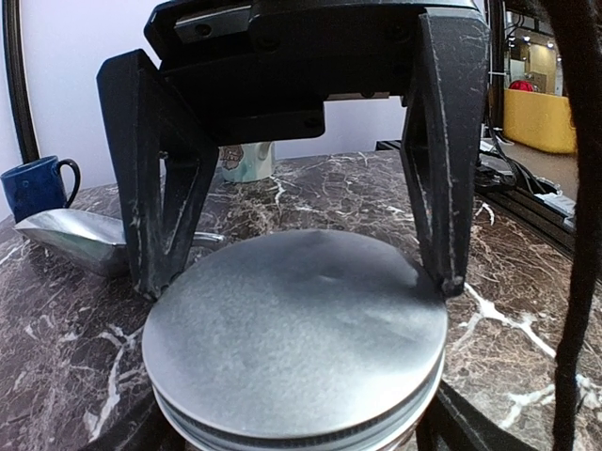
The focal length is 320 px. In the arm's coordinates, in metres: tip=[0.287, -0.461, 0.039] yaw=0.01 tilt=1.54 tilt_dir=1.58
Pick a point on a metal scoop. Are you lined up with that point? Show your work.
Metal scoop: pixel (88, 239)
Going straight down, the gripper lands at: (301, 397)
Offset right in the picture ~ -0.149 m
Offset up in the picture ~ 0.115 m
Picture right, in the arm's axes = (cos(yaw), sin(yaw)) = (cos(0.01), sin(0.01)) = (1.000, 0.010)
Picture up, in the arm's axes = (-sin(yaw), cos(yaw)) = (-0.010, 1.000)
Move = offset right * picture right + offset up * picture up = -0.149 * (1.000, 0.010) + 0.115 * (-0.010, 1.000) = (-0.150, 0.114) m
Target = tip + move = (0.287, -0.461) + (-0.150, 0.114) = (0.137, -0.347) m
Length of the move = sqrt((-0.150)**2 + 0.114**2) = 0.188 m
Lined up (within 0.02 m)? 0.188 >= 0.02, so no
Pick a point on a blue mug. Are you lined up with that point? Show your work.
Blue mug: pixel (34, 187)
Going straight down, the gripper lands at: (301, 397)
Offset right in the picture ~ -0.333 m
Offset up in the picture ~ 0.246 m
Picture right, in the arm's axes = (cos(yaw), sin(yaw)) = (cos(0.01), sin(0.01)) = (1.000, 0.010)
Picture up, in the arm's axes = (-sin(yaw), cos(yaw)) = (-0.010, 1.000)
Move = offset right * picture right + offset up * picture up = -0.333 * (1.000, 0.010) + 0.246 * (-0.010, 1.000) = (-0.335, 0.243) m
Target = tip + move = (0.287, -0.461) + (-0.335, 0.243) = (-0.048, -0.218) m
Length of the move = sqrt((-0.335)**2 + 0.243**2) = 0.414 m
Lined up (within 0.02 m)? 0.414 >= 0.02, so no
